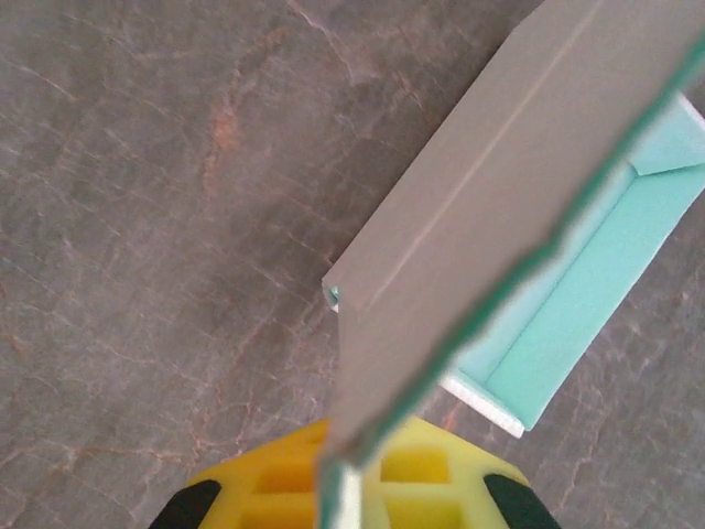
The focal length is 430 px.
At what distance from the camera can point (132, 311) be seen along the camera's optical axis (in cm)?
18.7

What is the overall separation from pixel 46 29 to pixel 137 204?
0.076 meters

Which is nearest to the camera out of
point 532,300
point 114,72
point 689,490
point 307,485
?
point 307,485

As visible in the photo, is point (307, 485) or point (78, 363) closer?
point (307, 485)

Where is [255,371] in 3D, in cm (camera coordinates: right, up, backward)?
(-4.2, -4.9, -19.9)

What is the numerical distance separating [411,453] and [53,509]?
7.70 inches

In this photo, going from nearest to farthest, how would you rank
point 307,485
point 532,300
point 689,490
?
point 307,485, point 532,300, point 689,490

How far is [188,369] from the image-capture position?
19.4 cm

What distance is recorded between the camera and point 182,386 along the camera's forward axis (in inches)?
7.64

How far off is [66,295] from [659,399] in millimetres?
309

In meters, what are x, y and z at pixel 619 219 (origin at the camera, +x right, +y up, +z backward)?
(0.132, 0.022, -0.208)

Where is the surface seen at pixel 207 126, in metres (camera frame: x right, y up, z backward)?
(-0.060, 0.060, -0.186)

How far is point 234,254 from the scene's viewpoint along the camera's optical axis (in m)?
0.193

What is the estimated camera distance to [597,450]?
239mm

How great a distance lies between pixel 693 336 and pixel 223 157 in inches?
10.69

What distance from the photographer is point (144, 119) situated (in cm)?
18.1

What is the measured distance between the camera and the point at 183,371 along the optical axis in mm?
193

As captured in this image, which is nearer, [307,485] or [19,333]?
[307,485]

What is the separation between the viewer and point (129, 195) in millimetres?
183

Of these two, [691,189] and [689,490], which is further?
[689,490]

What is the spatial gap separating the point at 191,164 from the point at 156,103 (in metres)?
0.029

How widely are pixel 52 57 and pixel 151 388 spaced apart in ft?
0.470

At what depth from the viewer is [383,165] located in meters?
0.202
